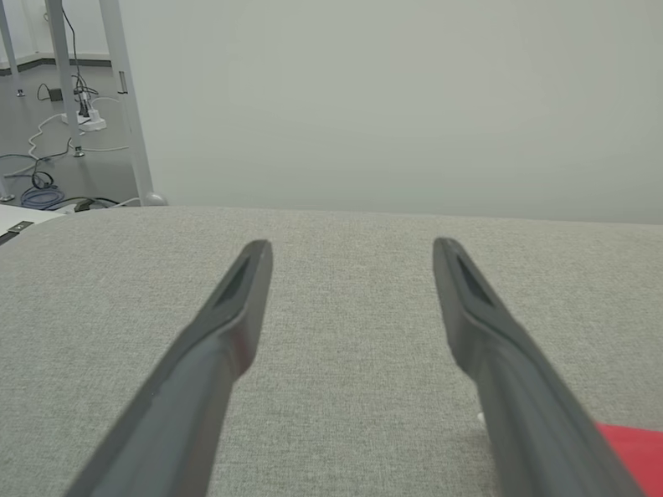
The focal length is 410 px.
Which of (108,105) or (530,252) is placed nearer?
(530,252)

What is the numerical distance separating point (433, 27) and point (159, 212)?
44.5 centimetres

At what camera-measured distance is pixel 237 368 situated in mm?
81

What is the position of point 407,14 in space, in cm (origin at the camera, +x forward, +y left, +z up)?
(54.7, -10.6, 32.8)

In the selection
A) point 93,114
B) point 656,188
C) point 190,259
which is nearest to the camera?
point 190,259

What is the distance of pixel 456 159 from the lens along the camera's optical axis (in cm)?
66.8

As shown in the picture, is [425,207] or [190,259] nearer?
[190,259]

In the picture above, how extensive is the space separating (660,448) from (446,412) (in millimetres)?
114

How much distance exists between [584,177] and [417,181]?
0.283 metres

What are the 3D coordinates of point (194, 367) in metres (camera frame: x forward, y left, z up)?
(0.070, 0.023, -0.020)

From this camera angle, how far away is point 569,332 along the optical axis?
12.33 inches

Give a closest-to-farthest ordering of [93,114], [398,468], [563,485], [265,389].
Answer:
[563,485] → [398,468] → [265,389] → [93,114]

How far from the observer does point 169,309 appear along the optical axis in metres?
0.323

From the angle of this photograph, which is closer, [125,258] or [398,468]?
[398,468]

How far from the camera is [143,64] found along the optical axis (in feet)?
2.006

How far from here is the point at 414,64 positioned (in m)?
0.585

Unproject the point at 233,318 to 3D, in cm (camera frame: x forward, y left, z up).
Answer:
(7.8, 1.9, -1.3)

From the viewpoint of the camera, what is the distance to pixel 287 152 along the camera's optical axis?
68.0cm

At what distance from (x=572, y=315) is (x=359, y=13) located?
470 millimetres

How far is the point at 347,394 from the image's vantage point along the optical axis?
26.5cm

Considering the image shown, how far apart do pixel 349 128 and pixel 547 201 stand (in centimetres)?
37.0

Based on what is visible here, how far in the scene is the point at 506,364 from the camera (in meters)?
0.072

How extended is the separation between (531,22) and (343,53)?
266 millimetres
